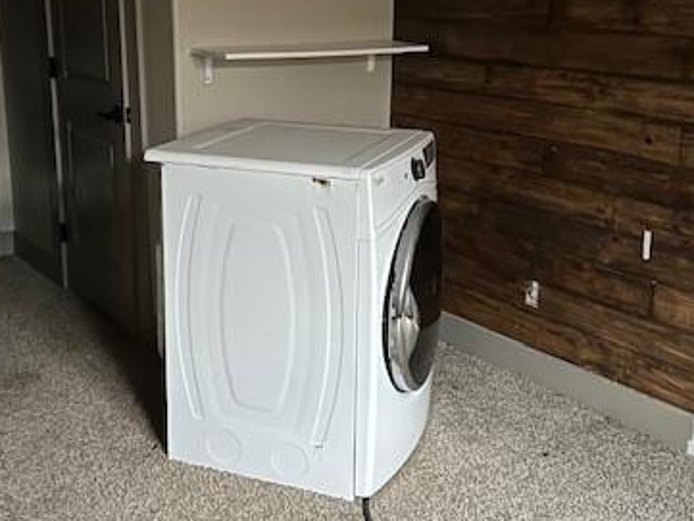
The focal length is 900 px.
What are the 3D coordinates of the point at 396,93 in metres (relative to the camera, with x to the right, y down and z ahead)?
(0.19, -0.64, 3.41)

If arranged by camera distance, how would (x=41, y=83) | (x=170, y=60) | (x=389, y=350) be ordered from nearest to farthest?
(x=389, y=350) → (x=170, y=60) → (x=41, y=83)

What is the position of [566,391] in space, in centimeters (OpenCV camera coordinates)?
(73, 43, 306)

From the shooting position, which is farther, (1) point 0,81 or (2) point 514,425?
(1) point 0,81

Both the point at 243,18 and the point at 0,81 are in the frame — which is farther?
the point at 0,81

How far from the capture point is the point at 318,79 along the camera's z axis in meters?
3.17

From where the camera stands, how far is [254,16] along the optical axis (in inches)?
115

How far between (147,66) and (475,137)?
1.16 meters

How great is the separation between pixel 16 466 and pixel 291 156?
120 centimetres

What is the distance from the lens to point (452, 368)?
3256 mm

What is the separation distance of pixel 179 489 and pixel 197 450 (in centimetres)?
13

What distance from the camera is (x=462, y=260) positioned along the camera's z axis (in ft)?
11.0

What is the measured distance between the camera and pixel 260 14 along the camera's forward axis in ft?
9.65

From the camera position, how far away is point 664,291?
2713mm

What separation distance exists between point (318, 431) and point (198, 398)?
1.18 feet

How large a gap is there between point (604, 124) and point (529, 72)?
326 mm

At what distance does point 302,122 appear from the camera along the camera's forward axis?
119 inches

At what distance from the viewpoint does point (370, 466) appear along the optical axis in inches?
94.2

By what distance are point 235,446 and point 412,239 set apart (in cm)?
76

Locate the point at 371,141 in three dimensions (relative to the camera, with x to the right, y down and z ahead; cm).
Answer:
(7, -33, 246)

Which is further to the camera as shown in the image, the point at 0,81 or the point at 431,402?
the point at 0,81

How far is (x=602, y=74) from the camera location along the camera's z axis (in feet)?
8.89

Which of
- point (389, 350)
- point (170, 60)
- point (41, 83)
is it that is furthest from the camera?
point (41, 83)
